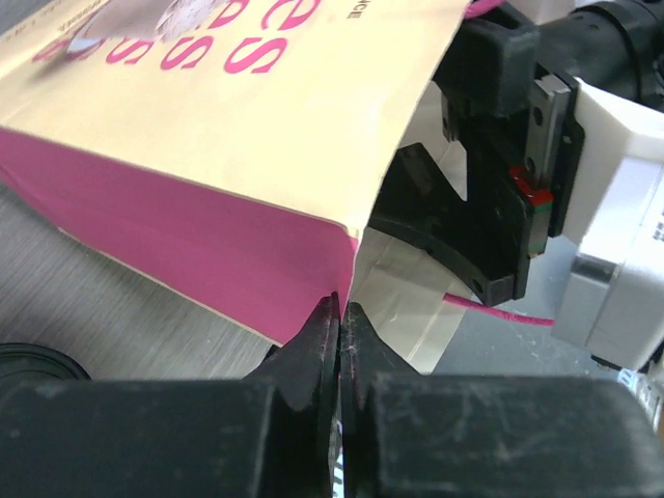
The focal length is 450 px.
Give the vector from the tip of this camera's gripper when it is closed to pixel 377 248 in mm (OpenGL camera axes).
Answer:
(21, 19, -79)

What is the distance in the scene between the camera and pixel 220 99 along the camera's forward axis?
14.2 cm

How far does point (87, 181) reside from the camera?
179mm

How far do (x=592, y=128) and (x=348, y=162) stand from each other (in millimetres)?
74

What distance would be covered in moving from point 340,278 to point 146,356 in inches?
10.28

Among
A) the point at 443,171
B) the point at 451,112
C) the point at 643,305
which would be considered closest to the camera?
the point at 643,305

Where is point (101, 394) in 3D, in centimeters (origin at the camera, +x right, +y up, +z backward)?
(-1.7, -1.1, -3.4)

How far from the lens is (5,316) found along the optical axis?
29.7 centimetres

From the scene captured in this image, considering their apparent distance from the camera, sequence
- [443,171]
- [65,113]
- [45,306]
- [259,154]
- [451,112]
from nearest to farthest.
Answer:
[259,154], [65,113], [451,112], [443,171], [45,306]

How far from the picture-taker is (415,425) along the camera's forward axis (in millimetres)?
31

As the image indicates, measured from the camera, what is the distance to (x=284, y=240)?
0.127 metres

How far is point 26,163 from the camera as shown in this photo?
208 millimetres

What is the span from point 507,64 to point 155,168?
0.105 m

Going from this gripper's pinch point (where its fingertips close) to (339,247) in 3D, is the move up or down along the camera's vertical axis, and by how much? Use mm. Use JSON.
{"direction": "up", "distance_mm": 19}

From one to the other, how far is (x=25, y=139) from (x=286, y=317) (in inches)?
5.14

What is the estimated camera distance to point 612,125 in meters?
0.118

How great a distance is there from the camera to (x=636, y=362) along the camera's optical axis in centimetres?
11.4

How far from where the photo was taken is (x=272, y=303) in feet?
0.543

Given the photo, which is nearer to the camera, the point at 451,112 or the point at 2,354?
the point at 451,112

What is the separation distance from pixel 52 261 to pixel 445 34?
0.992ft

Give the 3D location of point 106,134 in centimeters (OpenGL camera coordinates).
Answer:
(-7.8, 4.0, -15.7)

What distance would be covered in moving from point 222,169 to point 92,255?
246 mm

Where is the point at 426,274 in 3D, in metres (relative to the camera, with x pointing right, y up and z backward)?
(0.045, -0.012, -0.212)

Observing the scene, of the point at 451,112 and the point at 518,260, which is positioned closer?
the point at 518,260

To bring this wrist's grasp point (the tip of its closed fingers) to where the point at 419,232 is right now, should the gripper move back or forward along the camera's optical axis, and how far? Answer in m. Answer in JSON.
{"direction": "forward", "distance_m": 0.056}

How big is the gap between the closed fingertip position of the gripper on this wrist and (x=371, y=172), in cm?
5.5

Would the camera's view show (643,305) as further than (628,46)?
No
